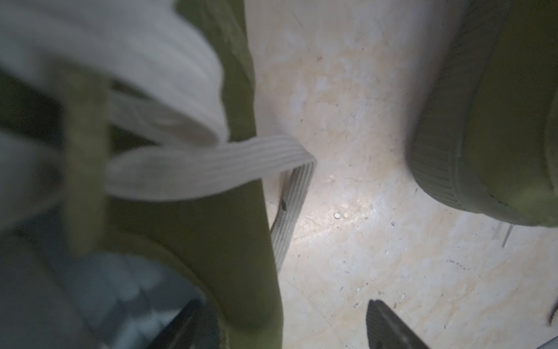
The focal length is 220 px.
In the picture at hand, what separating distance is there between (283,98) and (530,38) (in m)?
0.09

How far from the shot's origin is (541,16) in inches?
3.10

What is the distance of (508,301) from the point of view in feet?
0.75

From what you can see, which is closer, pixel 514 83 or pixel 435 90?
pixel 514 83

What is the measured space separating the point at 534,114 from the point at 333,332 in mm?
165

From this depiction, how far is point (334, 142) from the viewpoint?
0.401 feet

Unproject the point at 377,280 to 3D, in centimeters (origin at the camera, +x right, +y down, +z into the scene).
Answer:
(7.3, 7.3, 16.4)

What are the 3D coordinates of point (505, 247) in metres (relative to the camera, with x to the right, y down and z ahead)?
(0.203, 0.061, 0.198)

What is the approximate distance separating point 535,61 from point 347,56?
0.216 ft

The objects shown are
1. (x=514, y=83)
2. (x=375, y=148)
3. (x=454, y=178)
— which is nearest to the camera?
(x=514, y=83)

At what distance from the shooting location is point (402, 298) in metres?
0.18

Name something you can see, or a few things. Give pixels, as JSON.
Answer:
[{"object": "grey insole", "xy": [20, 298]}]

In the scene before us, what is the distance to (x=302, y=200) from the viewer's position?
0.416 ft

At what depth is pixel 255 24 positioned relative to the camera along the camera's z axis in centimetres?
9.6

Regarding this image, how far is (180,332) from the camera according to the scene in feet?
0.23

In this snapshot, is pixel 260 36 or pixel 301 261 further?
pixel 301 261

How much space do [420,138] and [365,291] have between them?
10.8 centimetres

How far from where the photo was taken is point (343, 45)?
109mm
